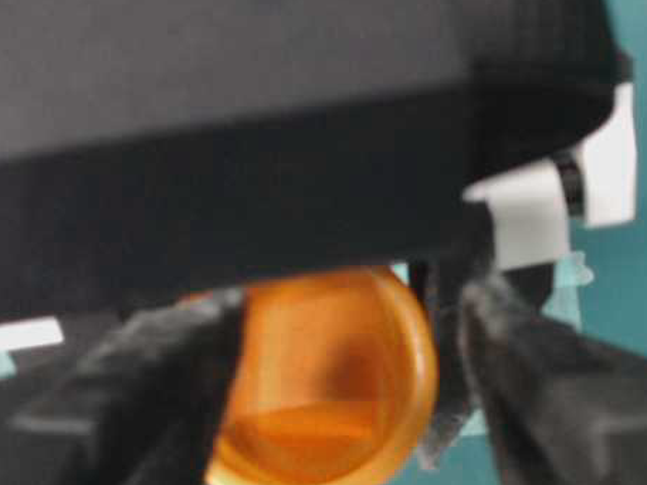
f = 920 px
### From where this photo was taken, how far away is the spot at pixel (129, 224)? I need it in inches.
3.4 in

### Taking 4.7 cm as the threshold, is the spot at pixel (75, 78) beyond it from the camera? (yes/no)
yes

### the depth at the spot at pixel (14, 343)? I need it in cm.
18.4 cm

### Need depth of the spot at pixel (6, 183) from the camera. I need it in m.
0.083 m

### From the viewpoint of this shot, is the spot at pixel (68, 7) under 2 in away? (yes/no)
no

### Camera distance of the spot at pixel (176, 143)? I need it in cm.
8.9 cm

